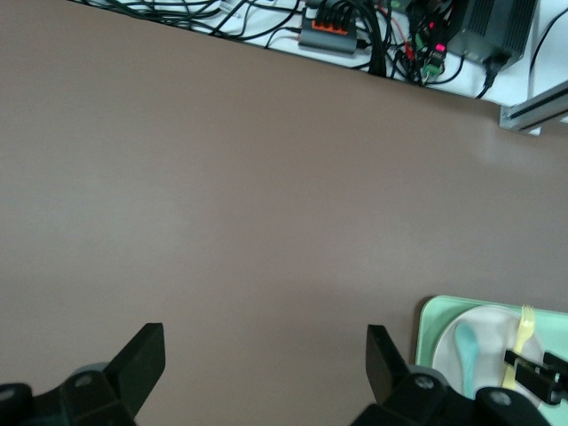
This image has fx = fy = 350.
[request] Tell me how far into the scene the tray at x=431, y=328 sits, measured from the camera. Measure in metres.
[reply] Roughly 0.533 m from the viewpoint.
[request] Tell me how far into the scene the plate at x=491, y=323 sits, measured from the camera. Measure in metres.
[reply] Roughly 0.543 m from the viewpoint.
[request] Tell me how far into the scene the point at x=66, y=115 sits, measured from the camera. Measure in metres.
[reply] Roughly 0.485 m from the viewpoint.
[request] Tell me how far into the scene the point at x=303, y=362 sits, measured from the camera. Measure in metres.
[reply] Roughly 0.506 m from the viewpoint.
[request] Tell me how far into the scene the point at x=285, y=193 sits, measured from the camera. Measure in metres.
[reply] Roughly 0.525 m from the viewpoint.
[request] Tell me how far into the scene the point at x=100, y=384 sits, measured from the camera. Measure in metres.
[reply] Roughly 0.103 m from the viewpoint.
